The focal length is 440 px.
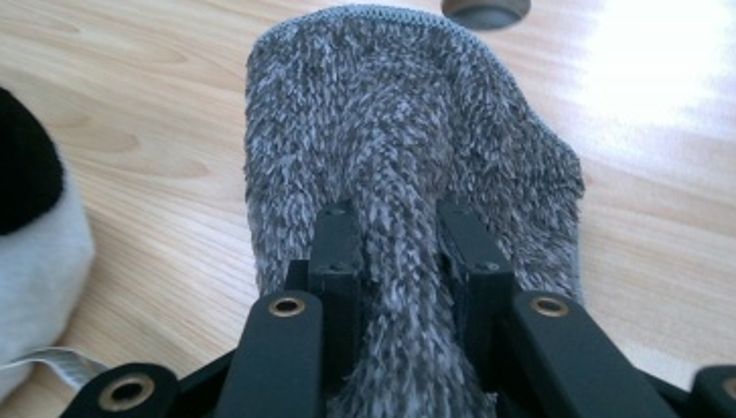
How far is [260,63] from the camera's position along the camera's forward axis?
0.17 metres

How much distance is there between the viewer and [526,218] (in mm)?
154

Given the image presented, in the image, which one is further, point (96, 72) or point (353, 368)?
point (96, 72)

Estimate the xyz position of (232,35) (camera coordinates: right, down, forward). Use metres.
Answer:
(-0.084, -0.107, 0.269)

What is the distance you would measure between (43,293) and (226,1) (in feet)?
0.71

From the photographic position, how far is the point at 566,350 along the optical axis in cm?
6.4

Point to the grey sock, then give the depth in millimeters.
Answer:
(404, 159), 111 millimeters

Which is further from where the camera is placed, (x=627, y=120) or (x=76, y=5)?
(x=76, y=5)

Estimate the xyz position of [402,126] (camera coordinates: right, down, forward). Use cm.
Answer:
(1.0, -2.3, 12.3)

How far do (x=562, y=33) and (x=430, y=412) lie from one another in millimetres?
226

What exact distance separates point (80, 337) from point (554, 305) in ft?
0.60

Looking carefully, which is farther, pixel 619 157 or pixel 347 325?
pixel 619 157

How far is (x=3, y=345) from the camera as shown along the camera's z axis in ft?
0.48

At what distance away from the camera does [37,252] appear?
14.7 centimetres

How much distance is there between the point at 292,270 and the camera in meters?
0.09

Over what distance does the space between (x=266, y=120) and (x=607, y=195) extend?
0.456 feet

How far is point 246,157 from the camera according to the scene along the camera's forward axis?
0.15 meters

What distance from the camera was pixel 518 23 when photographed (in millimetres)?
244
